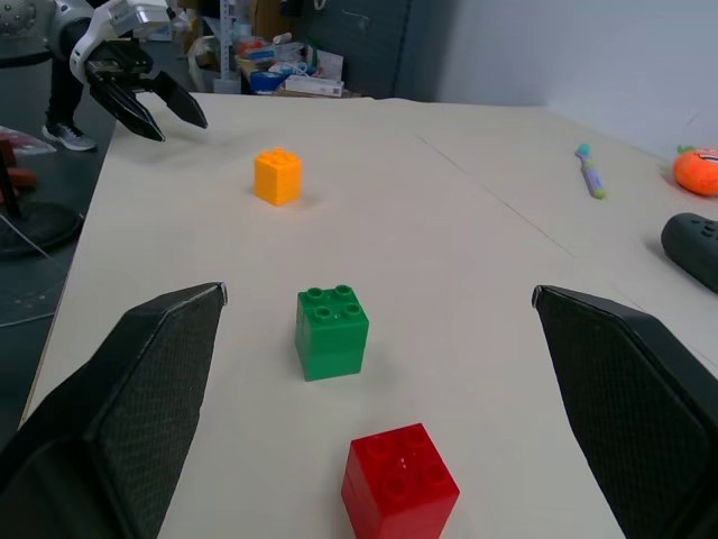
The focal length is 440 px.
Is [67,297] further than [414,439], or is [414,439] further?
[67,297]

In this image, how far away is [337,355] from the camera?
22.4cm

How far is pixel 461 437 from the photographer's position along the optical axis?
20.8 cm

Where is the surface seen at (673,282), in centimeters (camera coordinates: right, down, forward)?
(26.2, 1.4, 36.3)

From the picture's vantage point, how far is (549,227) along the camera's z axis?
0.425 m

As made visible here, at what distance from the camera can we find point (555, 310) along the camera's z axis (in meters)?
0.091

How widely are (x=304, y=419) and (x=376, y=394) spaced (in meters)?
0.040

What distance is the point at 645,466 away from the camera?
0.064 meters

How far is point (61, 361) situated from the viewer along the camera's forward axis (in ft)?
0.723

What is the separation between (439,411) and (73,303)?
21.5 centimetres

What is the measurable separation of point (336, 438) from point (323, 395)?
0.082ft

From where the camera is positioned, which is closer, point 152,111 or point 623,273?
point 623,273

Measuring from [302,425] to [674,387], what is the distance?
170 millimetres

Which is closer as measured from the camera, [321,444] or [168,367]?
[168,367]

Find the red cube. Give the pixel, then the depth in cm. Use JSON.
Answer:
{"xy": [399, 482], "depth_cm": 14.8}

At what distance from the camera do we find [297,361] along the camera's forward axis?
0.239 metres

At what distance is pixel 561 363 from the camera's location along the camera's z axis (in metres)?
0.089

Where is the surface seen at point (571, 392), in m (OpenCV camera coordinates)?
(0.041, 0.024, 0.084)
